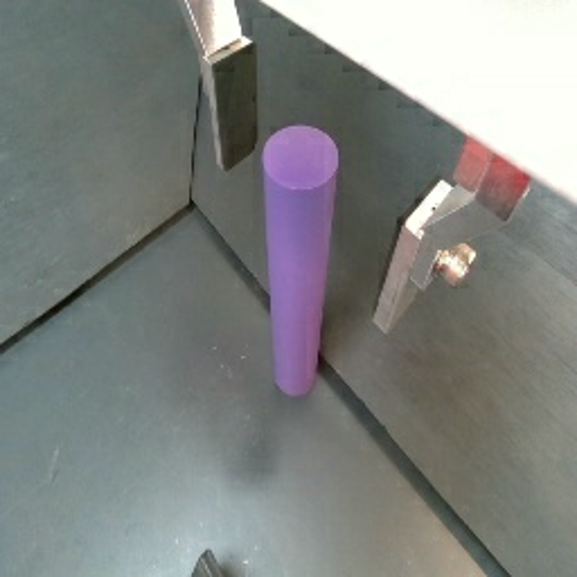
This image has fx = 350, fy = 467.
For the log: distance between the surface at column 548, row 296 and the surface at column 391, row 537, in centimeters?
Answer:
~14.0 cm
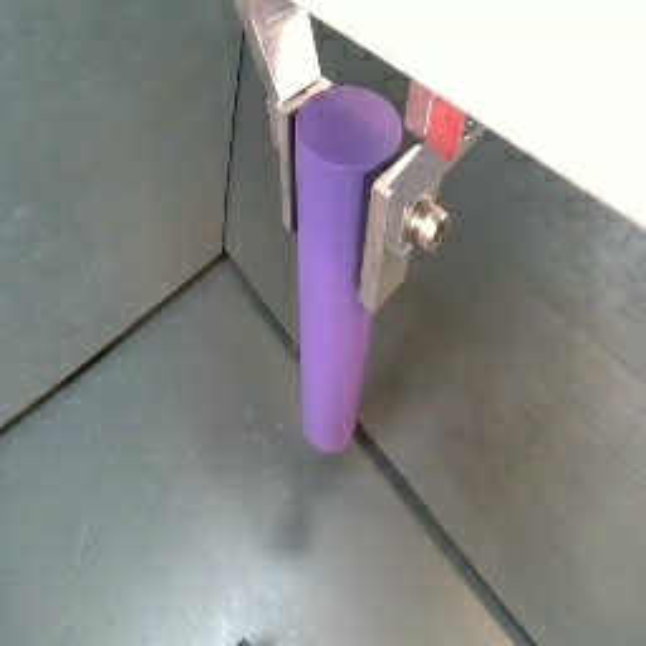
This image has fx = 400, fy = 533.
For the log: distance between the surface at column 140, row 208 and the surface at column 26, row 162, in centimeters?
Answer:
~7.8 cm
